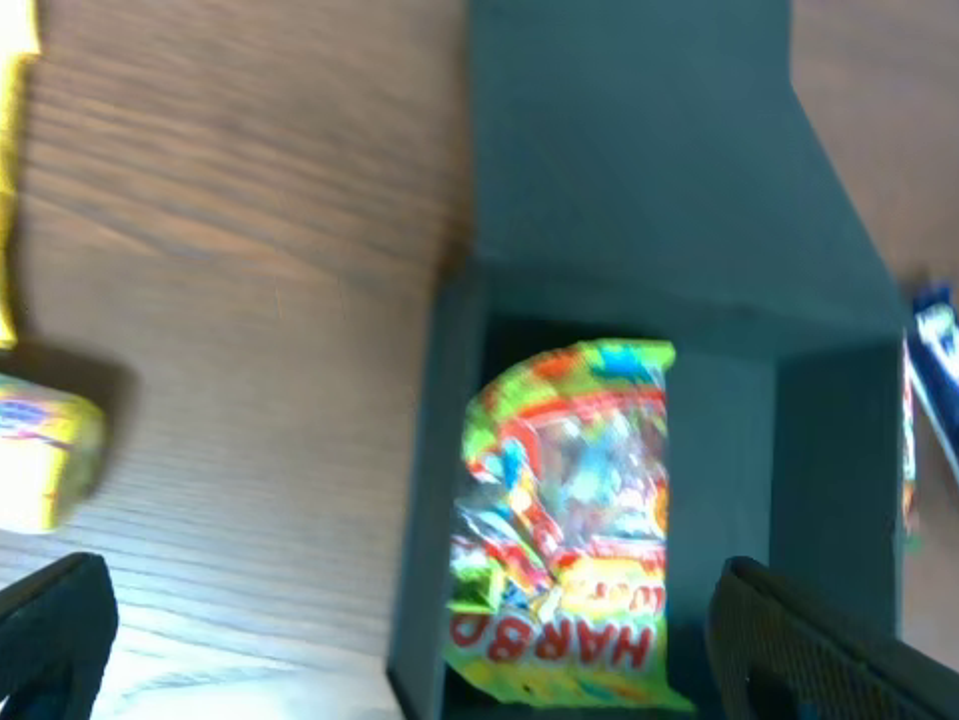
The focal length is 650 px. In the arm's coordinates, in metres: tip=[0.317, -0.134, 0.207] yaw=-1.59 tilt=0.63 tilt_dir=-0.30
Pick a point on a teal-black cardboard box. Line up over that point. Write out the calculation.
Teal-black cardboard box: at (670, 229)
Going straight down, the gripper lands at: (312, 499)
Error right in the image: about 0.147 m
Error up in the image: about 0.120 m
Image right, in the arm's axes = (cos(yaw), sin(yaw)) = (cos(-1.59), sin(-1.59)) = (-0.019, -1.000)
Image up, in the arm's axes = (-sin(yaw), cos(yaw)) = (1.000, -0.019)
Move = error right * image right + error up * image up = 0.147 * (-0.019, -1.000) + 0.120 * (1.000, -0.019) = (0.117, -0.149) m
Goal = tip + move = (0.317, -0.134) + (0.117, -0.149) = (0.434, -0.283) m
Length of the move = sqrt(0.117^2 + (-0.149)^2) = 0.189 m
Lined up to begin with (within 0.02 m)? 0.189 >= 0.02, so no
